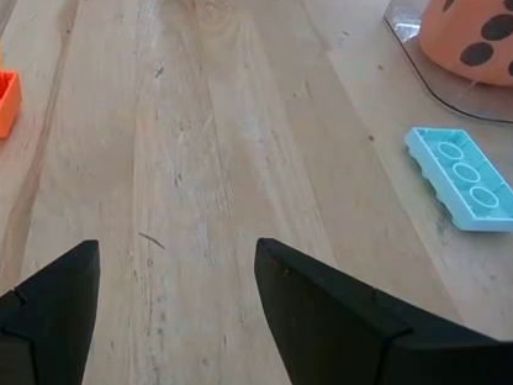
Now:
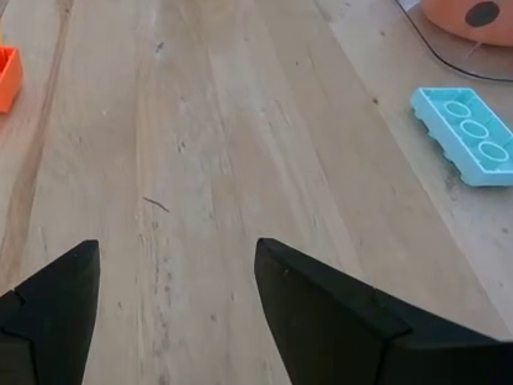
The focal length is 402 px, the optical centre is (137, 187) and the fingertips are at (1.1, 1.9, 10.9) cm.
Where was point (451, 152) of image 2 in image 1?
[443, 194]
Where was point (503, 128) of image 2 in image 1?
[494, 173]
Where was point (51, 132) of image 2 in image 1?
[48, 160]
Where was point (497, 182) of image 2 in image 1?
[487, 227]
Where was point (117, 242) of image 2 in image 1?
[111, 279]
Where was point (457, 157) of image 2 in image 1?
[449, 200]
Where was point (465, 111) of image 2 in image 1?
[458, 153]
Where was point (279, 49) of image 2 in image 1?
[277, 79]
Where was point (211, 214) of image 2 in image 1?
[206, 252]
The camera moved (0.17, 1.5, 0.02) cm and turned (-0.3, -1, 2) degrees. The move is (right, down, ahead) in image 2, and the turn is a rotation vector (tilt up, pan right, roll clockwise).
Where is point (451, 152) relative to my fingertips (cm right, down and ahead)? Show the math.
Match in image 1: (443, 194)
Lens distortion: small
With the camera's turn undone = (443, 194) rotated by (0.3, 1, -2) degrees = (454, 181)
Disparity in y = 181 − 152 = 29 px
Pixels from centre = 181 − 187 = -6 px
Depth = (focal length × move down − pixels from centre × move ahead) / disparity = (402 × 1.5 − (-6) × 0.02) / 29 = (603 − (-0.12)) / 29 = 603.12 / 29 = 20.8 cm
Right of the camera ≈ 16.5 cm
Down from the camera ≈ -1.9 cm
From the fingertips = (right, down, depth) − fingertips = (16.5, -1.9, 20.8) − (1.1, 1.9, 10.9) = (15.4, -3.8, 9.9) cm
Between the fingers? no
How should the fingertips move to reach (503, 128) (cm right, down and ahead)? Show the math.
Match in image 1: (494, 173)
Lens distortion: small
With the camera's turn undone = (494, 173) rotated by (0.3, 1, -2) degrees = (506, 158)
Disparity in y = 158 − 128 = 30 px
Pixels from centre = 158 − 187 = -29 px
Depth = (focal length × move down − pixels from centre × move ahead) / disparity = (402 × 1.5 − (-29) × 0.02) / 30 = (603 − (-0.58)) / 30 = 603.58 / 30 = 20.1 cm
Right of the camera ≈ 18.6 cm
Down from the camera ≈ -3.0 cm
From the fingertips = (right, down, depth) − fingertips = (18.6, -3.0, 20.1) − (1.1, 1.9, 10.9) = (17.5, -4.9, 9.2) cm
Between the fingers? no
